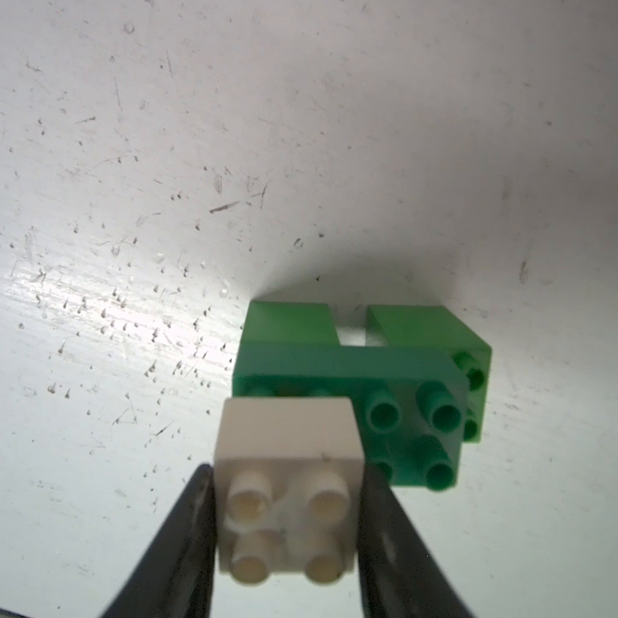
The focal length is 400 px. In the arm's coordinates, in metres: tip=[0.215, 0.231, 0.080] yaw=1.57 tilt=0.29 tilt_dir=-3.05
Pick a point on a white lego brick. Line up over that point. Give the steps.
White lego brick: at (287, 450)
Where the gripper would land: (289, 485)
Error right in the picture ≈ 0.000 m
Error up in the picture ≈ 0.016 m
Picture right, in the arm's axes = (cos(yaw), sin(yaw)) = (cos(1.57), sin(1.57)) = (0.001, 1.000)
Picture up, in the arm's axes = (-sin(yaw), cos(yaw)) = (-1.000, 0.001)
Move = error right · picture right + error up · picture up = 0.000 · (0.001, 1.000) + 0.016 · (-1.000, 0.001) = (-0.016, 0.000) m
Goal = tip + move = (0.215, 0.231) + (-0.016, 0.000) = (0.199, 0.231) m
Distance to move = √((-0.016)² + 0.000²) = 0.016 m
Lined up to begin with (within 0.02 m)? 0.016 < 0.02, so yes
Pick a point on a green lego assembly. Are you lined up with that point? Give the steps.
Green lego assembly: at (406, 383)
Where the gripper would land: (289, 485)
Error right in the picture ≈ 0.032 m
Error up in the picture ≈ 0.015 m
Picture right, in the arm's axes = (cos(yaw), sin(yaw)) = (cos(1.57), sin(1.57)) = (0.001, 1.000)
Picture up, in the arm's axes = (-sin(yaw), cos(yaw)) = (-1.000, 0.001)
Move = error right · picture right + error up · picture up = 0.032 · (0.001, 1.000) + 0.015 · (-1.000, 0.001) = (-0.015, 0.032) m
Goal = tip + move = (0.215, 0.231) + (-0.015, 0.032) = (0.200, 0.263) m
Distance to move = √((-0.015)² + 0.032²) = 0.035 m
Lined up (within 0.02 m)? 0.035 ≥ 0.02, so no
